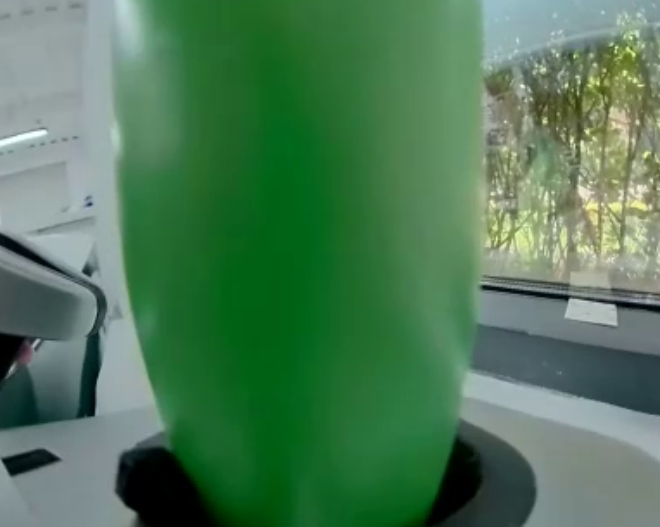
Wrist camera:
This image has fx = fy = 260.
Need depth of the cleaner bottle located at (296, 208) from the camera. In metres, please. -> about 0.041 metres
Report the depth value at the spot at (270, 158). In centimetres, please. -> about 4.0 centimetres
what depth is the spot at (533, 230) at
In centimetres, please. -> about 22.1 centimetres
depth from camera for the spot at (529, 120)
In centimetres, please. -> about 19.4 centimetres
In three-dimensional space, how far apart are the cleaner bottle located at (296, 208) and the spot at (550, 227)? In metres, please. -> about 0.275 metres
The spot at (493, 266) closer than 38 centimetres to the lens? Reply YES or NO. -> YES
